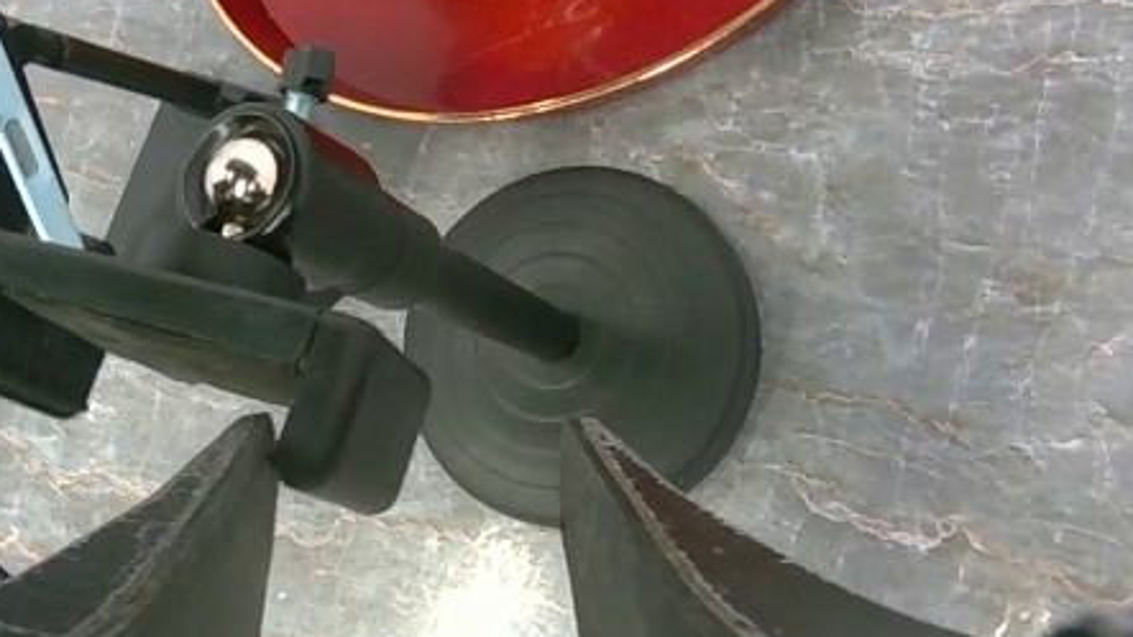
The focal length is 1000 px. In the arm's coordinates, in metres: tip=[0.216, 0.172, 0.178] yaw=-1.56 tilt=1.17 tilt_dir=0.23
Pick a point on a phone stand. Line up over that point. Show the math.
Phone stand: at (581, 295)
Spot straight below the gripper: (419, 438)
Error right in the image ≈ -0.023 m (measured in the arm's xy plane; from this camera angle, the point appears right of the landing spot)
Error up in the image ≈ 0.059 m
Image right, in the arm's axes = (cos(yaw), sin(yaw)) = (cos(-1.56), sin(-1.56)) = (0.011, -1.000)
Image up, in the arm's axes = (-sin(yaw), cos(yaw)) = (1.000, 0.011)
Move = error right × image right + error up × image up = -0.023 × (0.011, -1.000) + 0.059 × (1.000, 0.011) = (0.059, 0.024) m
Goal = tip + move = (0.216, 0.172) + (0.059, 0.024) = (0.275, 0.196) m
Length of the move = √(0.059² + 0.024²) = 0.064 m
Lined up before the move (within 0.02 m)? 0.064 ≥ 0.02, so no
